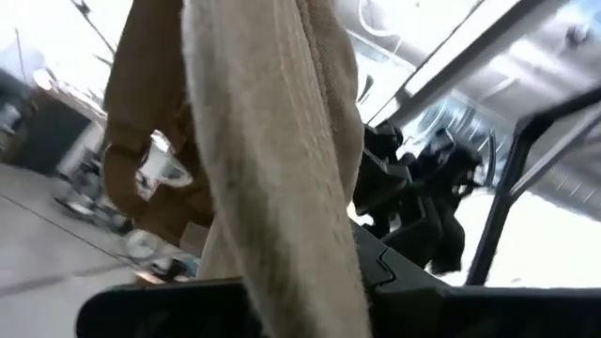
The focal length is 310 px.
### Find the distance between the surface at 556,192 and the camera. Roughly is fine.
271 centimeters

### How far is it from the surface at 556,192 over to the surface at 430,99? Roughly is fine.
157 centimeters

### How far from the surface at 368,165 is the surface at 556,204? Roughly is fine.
336 centimeters

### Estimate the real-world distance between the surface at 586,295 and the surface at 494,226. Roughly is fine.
82 centimeters

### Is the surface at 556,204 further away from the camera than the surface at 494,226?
Yes

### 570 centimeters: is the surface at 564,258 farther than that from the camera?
No

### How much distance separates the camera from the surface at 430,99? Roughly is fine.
227 centimeters

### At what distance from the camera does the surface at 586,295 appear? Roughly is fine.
4 centimeters

